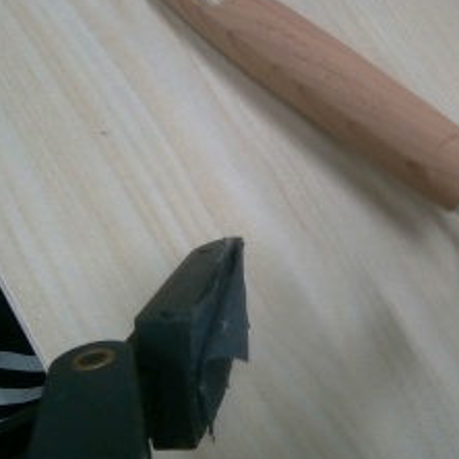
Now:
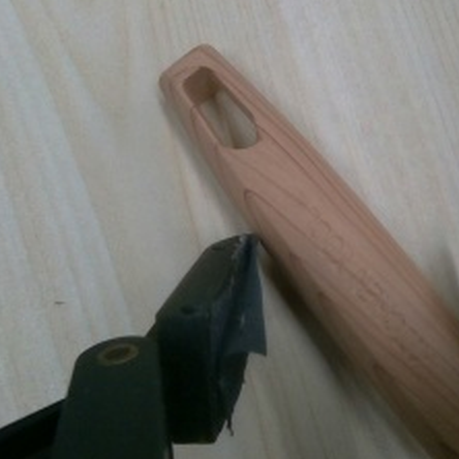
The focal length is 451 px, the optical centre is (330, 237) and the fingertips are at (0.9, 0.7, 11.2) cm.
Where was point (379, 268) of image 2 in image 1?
[337, 56]
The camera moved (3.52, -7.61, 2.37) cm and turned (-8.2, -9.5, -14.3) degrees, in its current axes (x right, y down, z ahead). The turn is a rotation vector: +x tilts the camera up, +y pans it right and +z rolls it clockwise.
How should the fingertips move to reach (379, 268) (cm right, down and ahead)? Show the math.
Match in image 1: (337, 56)
Lens distortion: small
With the camera's turn undone = (337, 56) rotated by (8.2, 9.5, 14.3) degrees = (473, -11)
Disparity in y = -11 - 268 = -279 px
Pixels from centre = -11 - 237 = -248 px
Depth = (focal length * move down - pixels from centre * move ahead) / disparity = (451 * (-7.61) - (-248) * 2.37) / (-279) = (-3432.11 - (-587.76)) / (-279) = -2844.35 / (-279) = 10.2 cm
Right of the camera = (x - centre x) * depth / focal length = (379 - 330) * 10.2 / 451 = 1.1 cm
Down from the camera = (y - centre y) * depth / focal length = (268 - 237) * 10.2 / 451 = 0.7 cm
Offset = (right, down, depth) - fingertips = (1.1, 0.7, 10.2) - (0.9, 0.7, 11.2) = (0.2, 0.0, -1.0) cm
Between the fingers? yes
